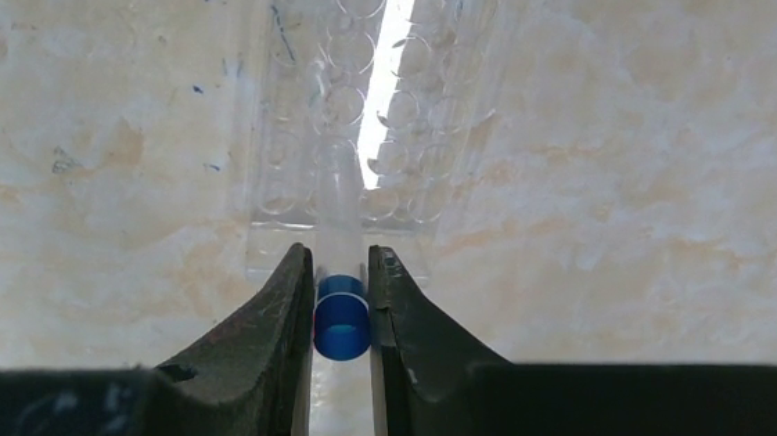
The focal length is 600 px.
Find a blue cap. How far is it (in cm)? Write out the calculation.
Location: (340, 310)
Opposite edges: (342, 276), (342, 360)
Size in the image = 360 - 276 = 84 px
Physical size ≈ 1.8 cm
Depth = focal length × physical size / size in the image = 600 × 1.8 / 84 = 12.9 cm
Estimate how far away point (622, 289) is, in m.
0.314
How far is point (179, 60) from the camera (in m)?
0.220
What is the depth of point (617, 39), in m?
0.241
